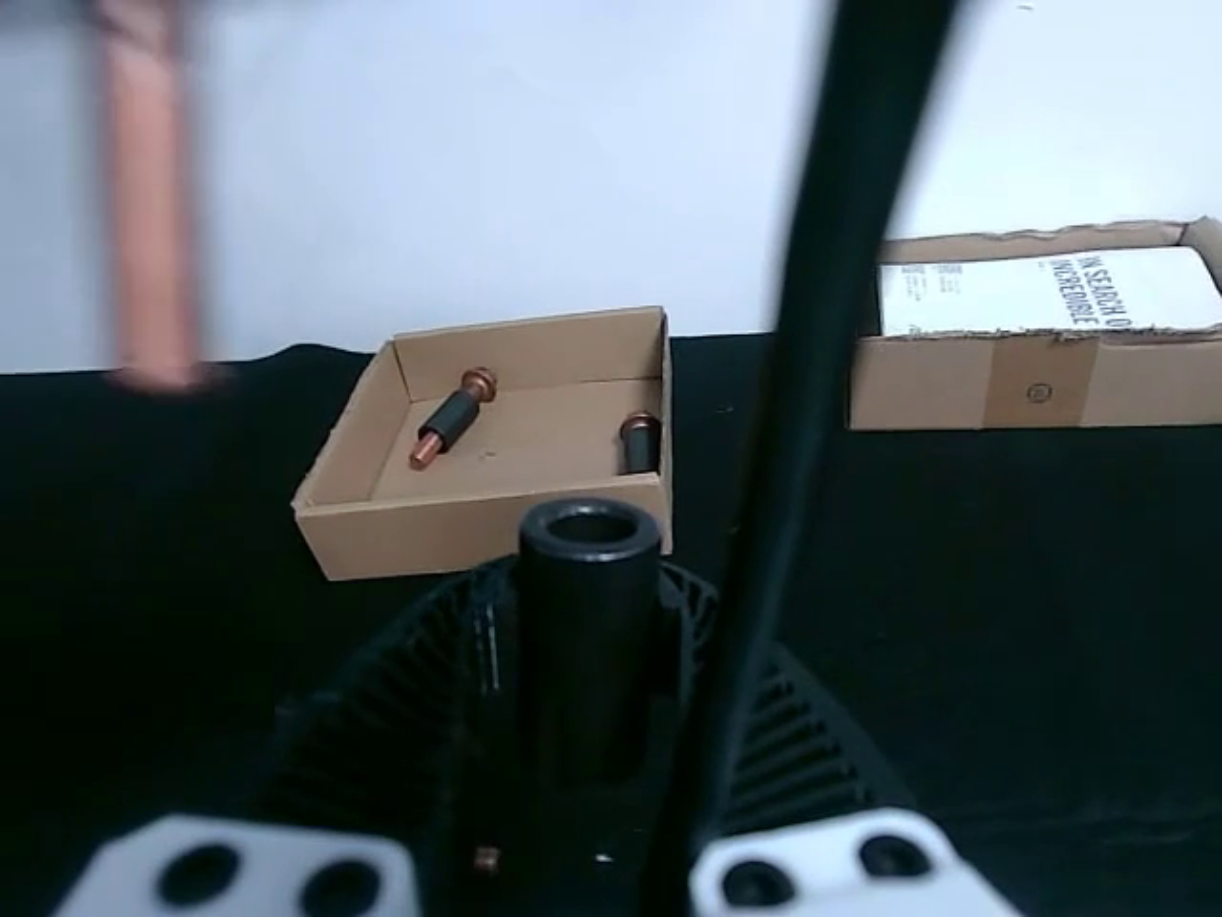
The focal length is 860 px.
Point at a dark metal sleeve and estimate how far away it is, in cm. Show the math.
Location: (587, 581)
Edges: (520, 642), (650, 642)
Span in pixels = 650 − 520 = 130 px
Physical span ≈ 1.7 cm
Distance = focal length × physical span ÷ span in pixels = 860 × 1.7 ÷ 130 = 11.2 cm
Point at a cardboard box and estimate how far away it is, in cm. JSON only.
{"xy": [375, 516], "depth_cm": 31.9}
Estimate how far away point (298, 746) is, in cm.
8.5
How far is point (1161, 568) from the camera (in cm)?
30.3
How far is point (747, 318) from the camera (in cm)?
48.7
